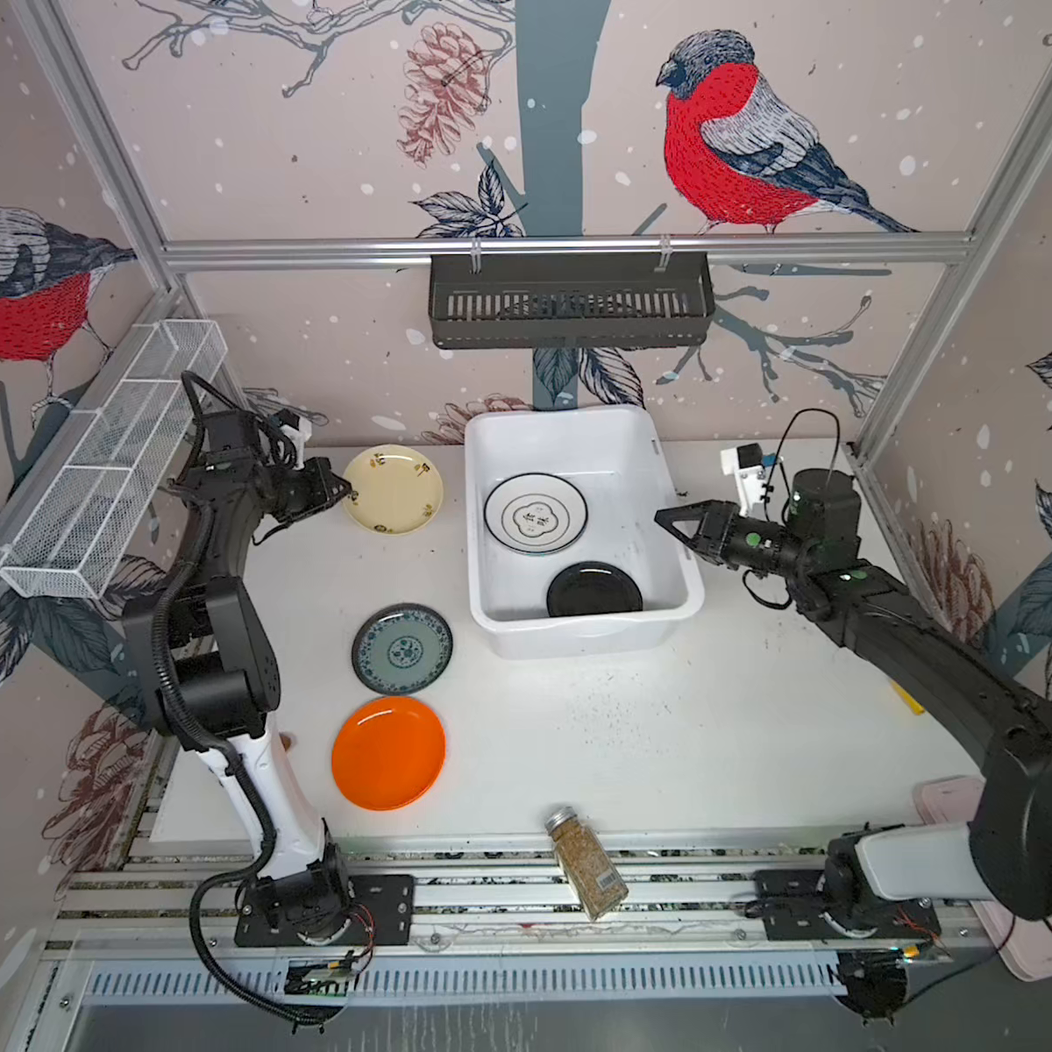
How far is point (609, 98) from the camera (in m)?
0.83
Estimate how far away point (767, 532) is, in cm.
71.3
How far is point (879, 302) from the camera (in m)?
1.03
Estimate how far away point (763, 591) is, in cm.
72.8
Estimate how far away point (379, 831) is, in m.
0.82
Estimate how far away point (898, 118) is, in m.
0.83
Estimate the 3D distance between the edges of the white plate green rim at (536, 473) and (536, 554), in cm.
16.0
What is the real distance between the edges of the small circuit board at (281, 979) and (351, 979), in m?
0.08
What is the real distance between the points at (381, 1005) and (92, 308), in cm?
91.6
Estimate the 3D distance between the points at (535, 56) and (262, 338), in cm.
61.1
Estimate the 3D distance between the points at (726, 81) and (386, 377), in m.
0.68
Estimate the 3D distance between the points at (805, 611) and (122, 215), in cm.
101.3
